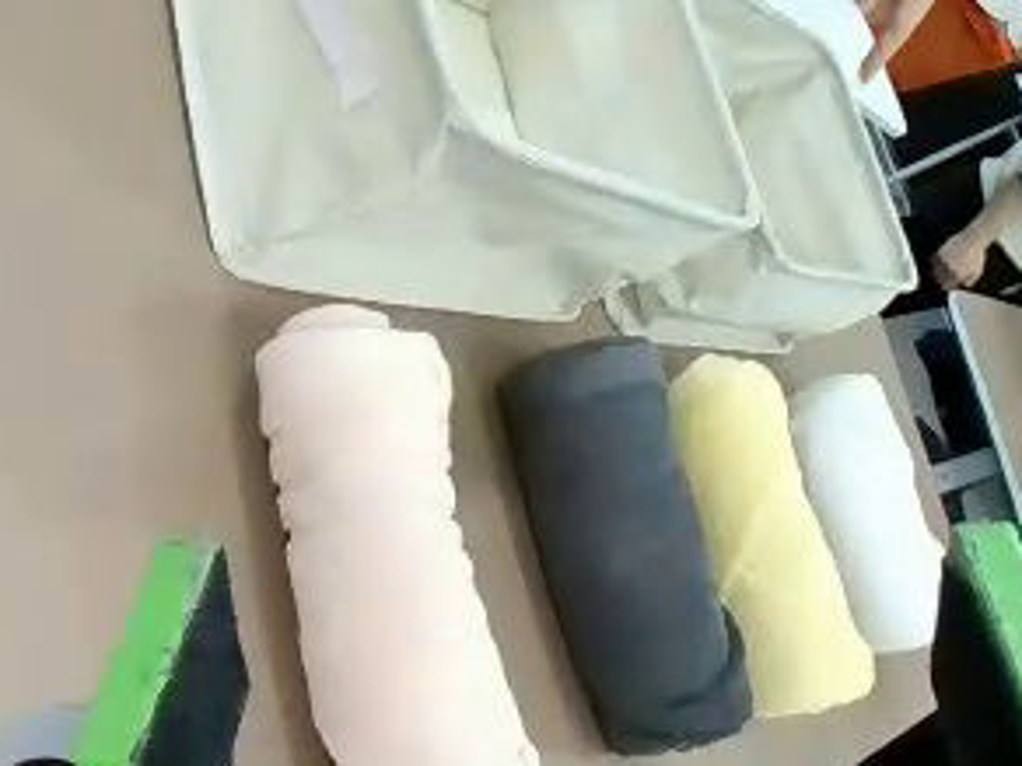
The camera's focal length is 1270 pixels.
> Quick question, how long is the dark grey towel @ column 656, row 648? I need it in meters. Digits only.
0.196
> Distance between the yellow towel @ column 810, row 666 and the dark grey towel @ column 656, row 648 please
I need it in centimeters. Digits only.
17.3
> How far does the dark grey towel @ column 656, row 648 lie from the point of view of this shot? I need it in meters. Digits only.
0.565
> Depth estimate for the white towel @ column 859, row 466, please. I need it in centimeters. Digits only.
89.2
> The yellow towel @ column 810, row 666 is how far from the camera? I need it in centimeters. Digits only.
69.4
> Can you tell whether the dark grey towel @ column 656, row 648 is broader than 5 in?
No
